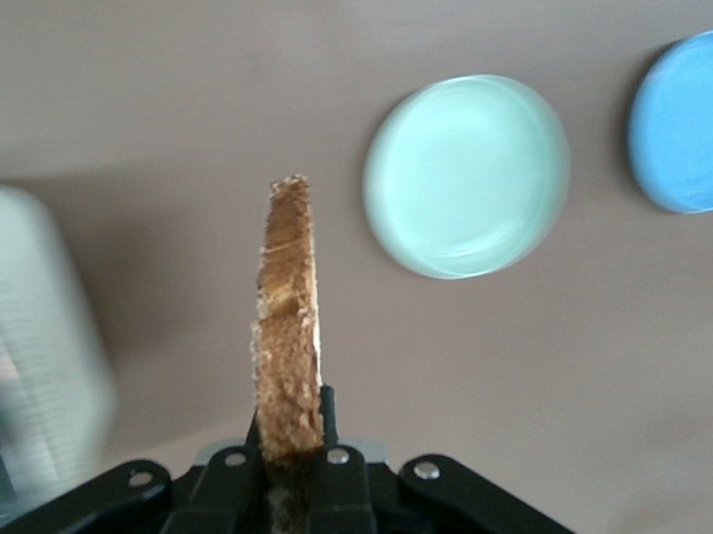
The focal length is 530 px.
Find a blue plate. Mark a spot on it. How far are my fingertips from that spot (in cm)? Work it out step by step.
Where the fingertips would meet: pixel (299, 417), depth: about 16.4 cm
Blue plate: pixel (699, 117), depth: about 58.8 cm
Forward = object depth - fingertip depth = 58.8 - 16.4 = 42.4 cm
Right of the fingertips: about 42.0 cm
Down from the fingertips: about -17.2 cm
Straight-line distance = sqrt(forward^2 + right^2 + down^2) = sqrt(42.4^2 + 42.0^2 + (-17.2)^2) = 62.1 cm
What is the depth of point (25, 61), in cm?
42.8
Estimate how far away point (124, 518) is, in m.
0.101
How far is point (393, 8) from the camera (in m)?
0.492
